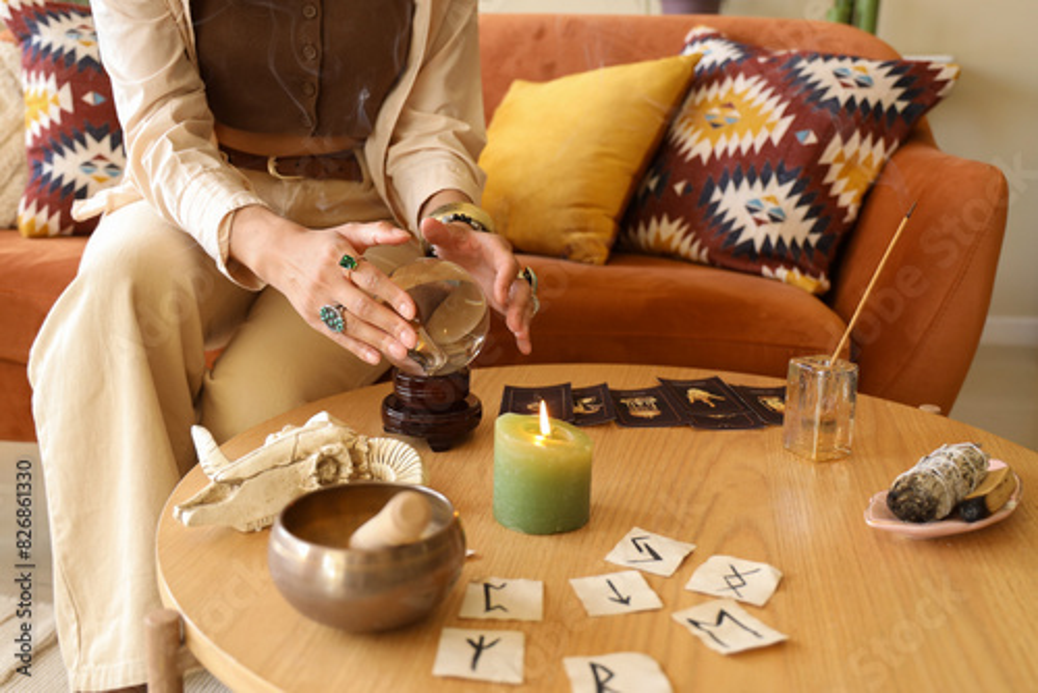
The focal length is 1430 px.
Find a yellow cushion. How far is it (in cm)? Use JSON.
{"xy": [578, 154], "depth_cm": 190.8}
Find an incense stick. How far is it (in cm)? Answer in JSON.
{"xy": [870, 285], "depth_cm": 116.4}
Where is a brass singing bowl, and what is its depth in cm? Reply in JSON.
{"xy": [362, 571], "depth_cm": 86.0}
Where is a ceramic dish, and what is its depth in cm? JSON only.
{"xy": [941, 525], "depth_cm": 101.9}
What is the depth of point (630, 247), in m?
1.99
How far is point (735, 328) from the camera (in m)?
1.69
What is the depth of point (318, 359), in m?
1.38
